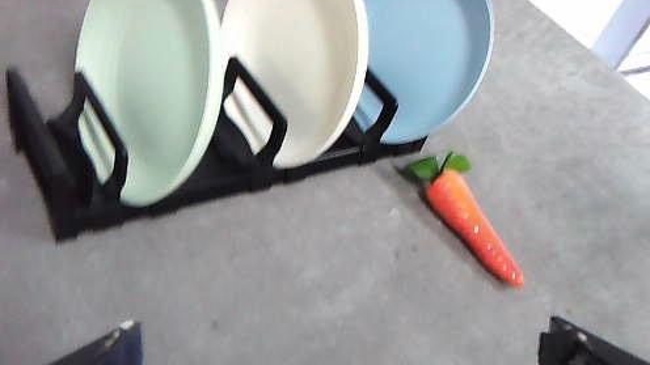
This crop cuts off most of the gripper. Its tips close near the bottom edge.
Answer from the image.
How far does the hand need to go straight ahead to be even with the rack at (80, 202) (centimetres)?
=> 35.5 centimetres
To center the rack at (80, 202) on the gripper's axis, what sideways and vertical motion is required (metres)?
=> 0.216 metres to the left, then 0.086 metres down
